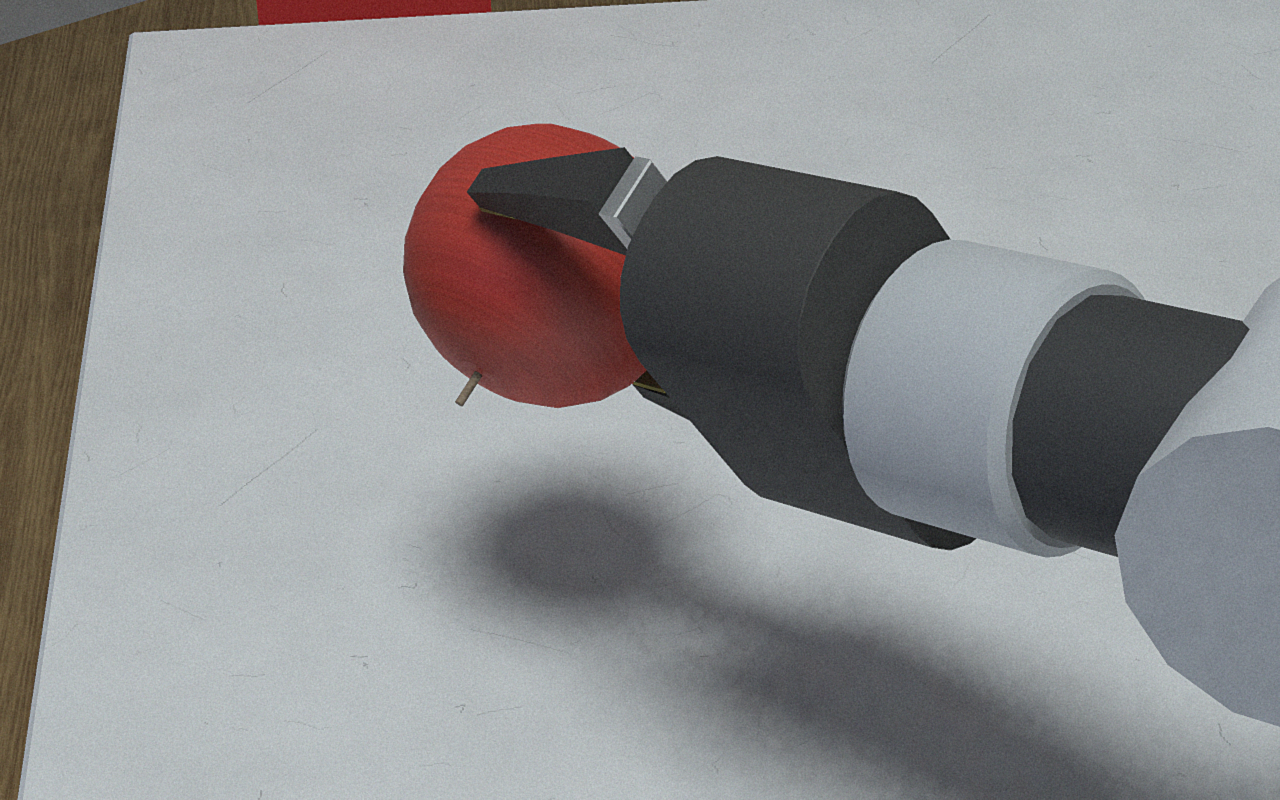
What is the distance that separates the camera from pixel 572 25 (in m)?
1.223

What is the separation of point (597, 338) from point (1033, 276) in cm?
14.5

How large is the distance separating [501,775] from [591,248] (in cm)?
15.8

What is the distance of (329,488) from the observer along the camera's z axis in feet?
3.132

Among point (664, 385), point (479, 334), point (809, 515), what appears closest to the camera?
point (664, 385)

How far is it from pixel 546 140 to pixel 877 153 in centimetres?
35.0

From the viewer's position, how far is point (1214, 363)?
649mm

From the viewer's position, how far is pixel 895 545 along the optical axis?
922 millimetres

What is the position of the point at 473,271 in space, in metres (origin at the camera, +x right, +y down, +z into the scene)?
(-0.044, -0.034, 0.786)

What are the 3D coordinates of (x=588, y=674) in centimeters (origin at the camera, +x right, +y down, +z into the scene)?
(-1.5, 8.1, 87.3)

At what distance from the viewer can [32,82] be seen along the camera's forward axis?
10.226ft

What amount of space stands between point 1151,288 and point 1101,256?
27mm

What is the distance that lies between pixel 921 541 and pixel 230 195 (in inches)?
17.58

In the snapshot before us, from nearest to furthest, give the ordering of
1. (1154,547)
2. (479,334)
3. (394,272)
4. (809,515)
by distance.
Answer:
(1154,547)
(479,334)
(809,515)
(394,272)

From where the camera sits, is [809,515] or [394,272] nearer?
[809,515]

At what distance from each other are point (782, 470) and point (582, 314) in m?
0.073

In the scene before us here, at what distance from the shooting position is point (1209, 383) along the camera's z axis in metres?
0.644

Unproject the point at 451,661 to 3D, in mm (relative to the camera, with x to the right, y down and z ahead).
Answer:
(-56, 78, 880)

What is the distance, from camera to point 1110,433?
0.657 m

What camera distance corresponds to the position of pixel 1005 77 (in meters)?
1.176

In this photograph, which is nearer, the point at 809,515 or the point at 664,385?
the point at 664,385

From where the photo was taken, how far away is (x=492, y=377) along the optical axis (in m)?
0.806

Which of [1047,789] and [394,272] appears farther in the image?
[394,272]
